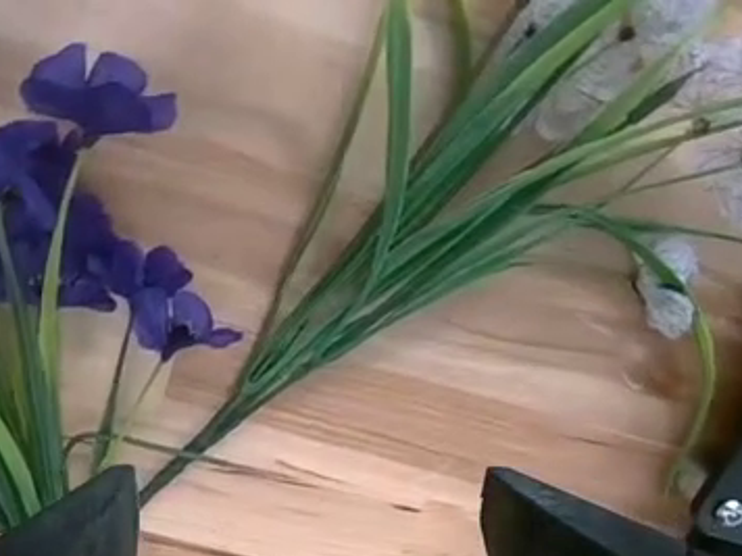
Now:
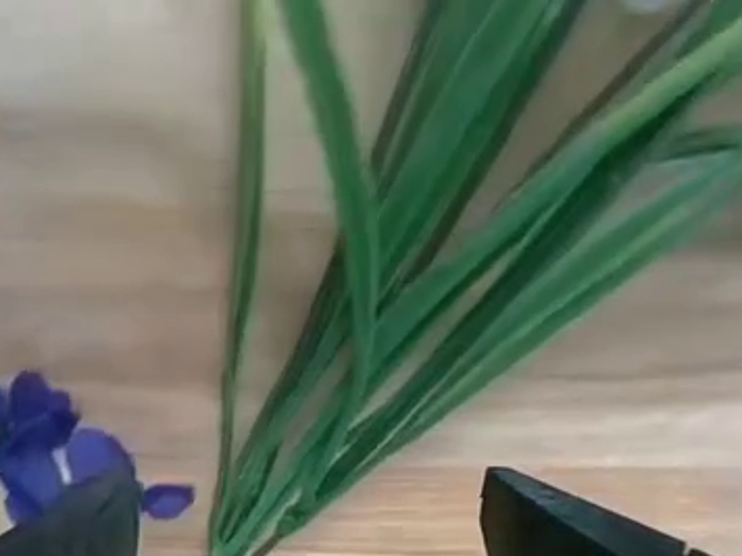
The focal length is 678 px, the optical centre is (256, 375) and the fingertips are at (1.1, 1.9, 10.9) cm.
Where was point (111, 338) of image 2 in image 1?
[220, 239]
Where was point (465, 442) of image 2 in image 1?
[403, 357]
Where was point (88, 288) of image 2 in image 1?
[220, 204]
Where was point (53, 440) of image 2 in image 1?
[169, 289]
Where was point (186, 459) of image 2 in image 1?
[240, 325]
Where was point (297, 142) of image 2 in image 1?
[366, 152]
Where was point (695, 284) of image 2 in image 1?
[548, 291]
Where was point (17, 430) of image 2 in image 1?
[148, 279]
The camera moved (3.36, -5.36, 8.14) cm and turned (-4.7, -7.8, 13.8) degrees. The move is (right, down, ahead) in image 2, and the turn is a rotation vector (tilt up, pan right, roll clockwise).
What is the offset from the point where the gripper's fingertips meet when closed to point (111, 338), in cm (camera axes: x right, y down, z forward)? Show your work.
In image 1: (220, 239)
Lens distortion: small
With the camera's turn undone = (220, 239) rotated by (4.7, 7.8, -13.8) degrees = (273, 182)
Parallax in x = 273 - 111 = 162 px
Pixels from centre = 273 - 256 = 17 px
Depth = (focal length * move right - pixels from centre * move ahead) / parallax = (678 * 3.36 - 17 * 8.14) / 162 = (2278.08 - 138.38) / 162 = 2139.7 / 162 = 13.2 cm
Right of the camera = (x - centre x) * depth / focal length = (111 - 256) * 13.2 / 678 = -2.8 cm
Down from the camera = (y - centre y) * depth / focal length = (338 - 375) * 13.2 / 678 = -0.7 cm
Offset = (right, down, depth) - fingertips = (-2.8, -0.7, 13.2) - (1.1, 1.9, 10.9) = (-3.9, -2.6, 2.3) cm
Between the fingers? no
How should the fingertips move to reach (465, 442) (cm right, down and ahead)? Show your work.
In image 1: (403, 357)
Lens distortion: small
With the camera's turn undone = (403, 357) rotated by (4.7, 7.8, -13.8) degrees = (488, 252)
Parallax in y = 252 - 442 = -190 px
Pixels from centre = 252 - 375 = -123 px
Depth = (focal length * move down - pixels from centre * move ahead) / parallax = (678 * (-5.36) - (-123) * 8.14) / (-190) = (-3634.08 - (-1001.22)) / (-190) = -2632.86 / (-190) = 13.9 cm
Right of the camera = (x - centre x) * depth / focal length = (465 - 256) * 13.9 / 678 = 4.3 cm
Down from the camera = (y - centre y) * depth / focal length = (442 - 375) * 13.9 / 678 = 1.4 cm
Offset = (right, down, depth) - fingertips = (4.3, 1.4, 13.9) - (1.1, 1.9, 10.9) = (3.2, -0.5, 3.0) cm
Between the fingers? no
